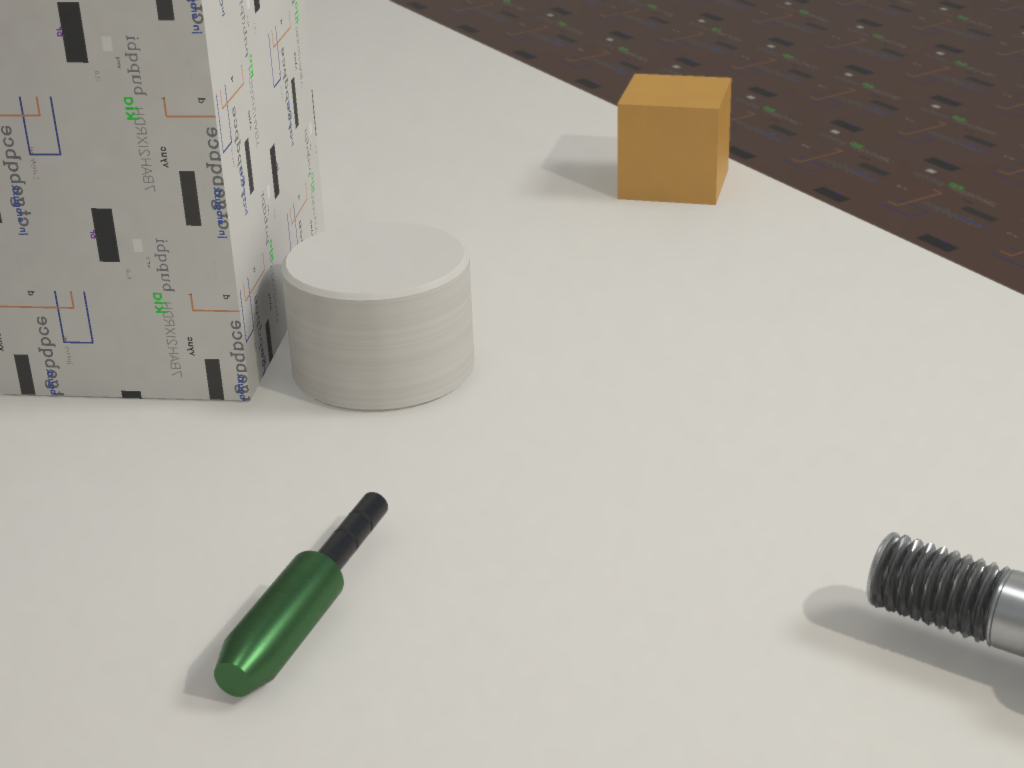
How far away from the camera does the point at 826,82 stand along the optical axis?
107.38 inches

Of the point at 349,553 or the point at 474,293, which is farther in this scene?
the point at 474,293

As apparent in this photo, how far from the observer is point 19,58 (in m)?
0.378

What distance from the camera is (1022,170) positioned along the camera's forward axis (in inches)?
91.98

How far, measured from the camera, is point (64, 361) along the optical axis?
1.364 feet

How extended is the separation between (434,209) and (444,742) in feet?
0.867

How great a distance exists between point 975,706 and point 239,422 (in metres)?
0.195

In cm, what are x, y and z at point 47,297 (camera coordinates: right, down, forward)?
(-11.8, -2.2, 40.7)

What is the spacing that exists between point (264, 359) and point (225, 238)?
0.045 metres

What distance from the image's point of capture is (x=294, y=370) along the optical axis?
1.375 feet

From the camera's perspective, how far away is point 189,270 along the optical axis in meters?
0.399

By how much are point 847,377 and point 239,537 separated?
16.3 cm

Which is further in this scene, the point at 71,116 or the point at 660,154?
the point at 660,154

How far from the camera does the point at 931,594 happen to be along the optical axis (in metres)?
0.308

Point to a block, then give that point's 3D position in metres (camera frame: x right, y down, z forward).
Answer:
[673, 138], at (0.052, -0.079, 0.518)

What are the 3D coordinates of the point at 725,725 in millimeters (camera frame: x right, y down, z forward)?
(40, 64, 299)

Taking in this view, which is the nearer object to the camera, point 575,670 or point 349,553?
point 575,670

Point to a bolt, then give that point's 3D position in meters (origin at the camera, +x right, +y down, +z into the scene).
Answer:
(949, 591), at (0.084, 0.040, 0.306)

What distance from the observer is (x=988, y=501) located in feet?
1.193
